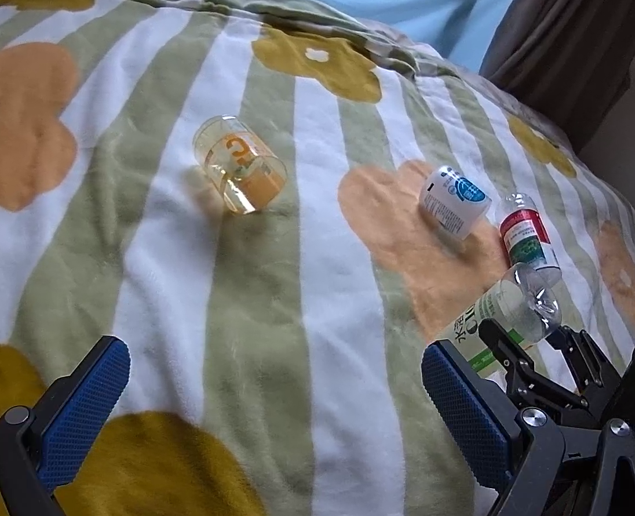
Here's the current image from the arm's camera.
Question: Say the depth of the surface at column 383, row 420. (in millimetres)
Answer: 235

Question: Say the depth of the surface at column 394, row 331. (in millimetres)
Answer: 290

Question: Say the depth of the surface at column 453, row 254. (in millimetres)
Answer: 392

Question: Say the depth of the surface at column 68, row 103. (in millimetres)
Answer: 295

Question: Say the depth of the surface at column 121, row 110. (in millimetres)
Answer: 326

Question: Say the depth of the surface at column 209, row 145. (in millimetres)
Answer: 290

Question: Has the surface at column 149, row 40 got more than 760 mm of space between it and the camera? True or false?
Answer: false

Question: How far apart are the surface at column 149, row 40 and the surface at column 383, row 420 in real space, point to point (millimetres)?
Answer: 546

